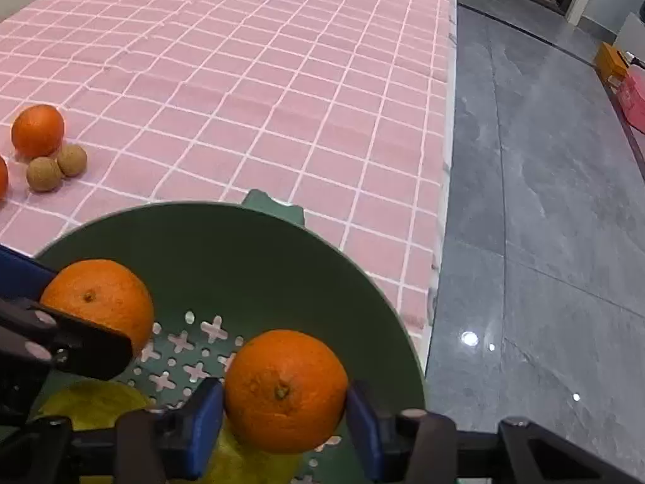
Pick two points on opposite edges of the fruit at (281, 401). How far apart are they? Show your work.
True span ≈ 4.0 cm
Opposite edges: (271, 452), (297, 332)
Span in the image = √((297 − 271)² + (452 − 332)²) = 123 px
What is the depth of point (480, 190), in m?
1.038
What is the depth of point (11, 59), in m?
0.430
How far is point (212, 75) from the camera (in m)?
0.437
